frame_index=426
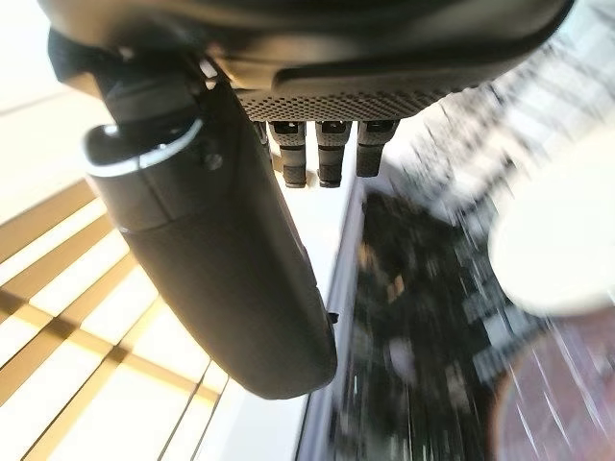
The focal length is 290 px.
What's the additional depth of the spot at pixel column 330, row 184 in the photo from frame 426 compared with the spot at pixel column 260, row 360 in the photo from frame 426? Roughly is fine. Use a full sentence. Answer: Relative to the camera, the spot at pixel column 330, row 184 in the photo from frame 426 is deeper than the spot at pixel column 260, row 360 in the photo from frame 426 by 10 cm.
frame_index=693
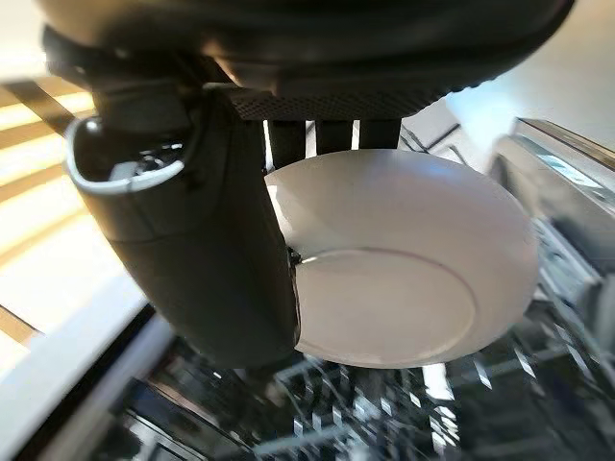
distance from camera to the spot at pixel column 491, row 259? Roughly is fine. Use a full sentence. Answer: Relative to the camera, the spot at pixel column 491, row 259 sits at a depth of 11 cm.
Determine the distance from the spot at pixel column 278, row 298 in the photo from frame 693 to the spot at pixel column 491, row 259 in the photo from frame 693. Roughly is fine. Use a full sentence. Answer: As the crow flies, the spot at pixel column 278, row 298 in the photo from frame 693 to the spot at pixel column 491, row 259 in the photo from frame 693 is 8 cm.
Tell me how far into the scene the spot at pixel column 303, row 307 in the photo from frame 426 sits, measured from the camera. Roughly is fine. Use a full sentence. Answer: Measured from the camera, the spot at pixel column 303, row 307 in the photo from frame 426 is 7 cm away.
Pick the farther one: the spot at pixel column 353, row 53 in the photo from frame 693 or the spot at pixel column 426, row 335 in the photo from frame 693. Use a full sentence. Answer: Seen from the camera, of the spot at pixel column 353, row 53 in the photo from frame 693 and the spot at pixel column 426, row 335 in the photo from frame 693 the further one is the spot at pixel column 426, row 335 in the photo from frame 693.
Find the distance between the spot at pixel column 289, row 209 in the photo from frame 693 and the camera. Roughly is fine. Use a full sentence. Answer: Relative to the camera, the spot at pixel column 289, row 209 in the photo from frame 693 sits at a depth of 10 cm.
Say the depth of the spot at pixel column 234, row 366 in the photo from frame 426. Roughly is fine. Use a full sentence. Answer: The distance between the lens and the spot at pixel column 234, row 366 in the photo from frame 426 is 7 cm.
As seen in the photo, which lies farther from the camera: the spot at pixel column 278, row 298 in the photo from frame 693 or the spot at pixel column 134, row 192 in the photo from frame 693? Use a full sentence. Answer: Of the spot at pixel column 278, row 298 in the photo from frame 693 and the spot at pixel column 134, row 192 in the photo from frame 693, the more distant from the viewpoint is the spot at pixel column 278, row 298 in the photo from frame 693.
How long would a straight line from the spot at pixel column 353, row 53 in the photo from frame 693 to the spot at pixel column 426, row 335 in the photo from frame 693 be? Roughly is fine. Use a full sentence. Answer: A string stretched from the spot at pixel column 353, row 53 in the photo from frame 693 to the spot at pixel column 426, row 335 in the photo from frame 693 would measure 14 cm.
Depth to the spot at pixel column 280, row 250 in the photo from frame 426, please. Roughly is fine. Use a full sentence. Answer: By my estimate, the spot at pixel column 280, row 250 in the photo from frame 426 is 6 cm from the camera.
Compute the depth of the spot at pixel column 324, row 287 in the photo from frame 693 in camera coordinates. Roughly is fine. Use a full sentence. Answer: The z-distance from the camera to the spot at pixel column 324, row 287 in the photo from frame 693 is 12 cm.
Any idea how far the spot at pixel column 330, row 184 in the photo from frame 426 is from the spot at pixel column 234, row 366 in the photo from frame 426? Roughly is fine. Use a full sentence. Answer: distance from the spot at pixel column 330, row 184 in the photo from frame 426 to the spot at pixel column 234, row 366 in the photo from frame 426 is roughly 13 cm
